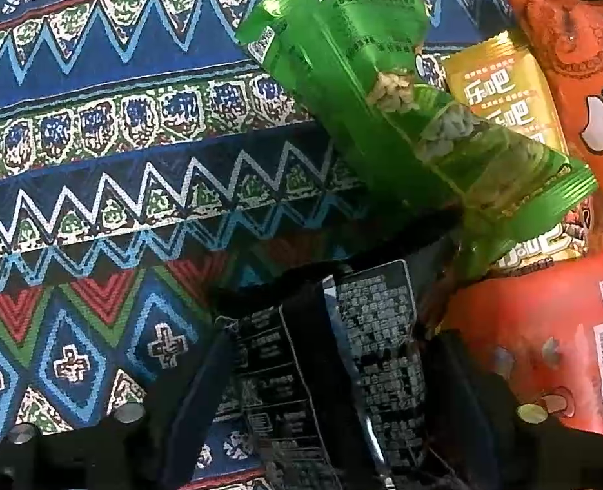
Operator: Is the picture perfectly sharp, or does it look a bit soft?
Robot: It looks a bit soft, with the small print on the packets hard to read.
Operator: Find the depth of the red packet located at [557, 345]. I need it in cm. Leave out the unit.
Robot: 10.3
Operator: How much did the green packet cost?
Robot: I can't tell the green packet's price from the photo.
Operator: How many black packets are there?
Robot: One black packet.
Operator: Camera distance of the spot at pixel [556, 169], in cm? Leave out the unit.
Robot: 9.8
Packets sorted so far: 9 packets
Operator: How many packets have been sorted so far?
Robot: So far, 9 packets have been sorted.
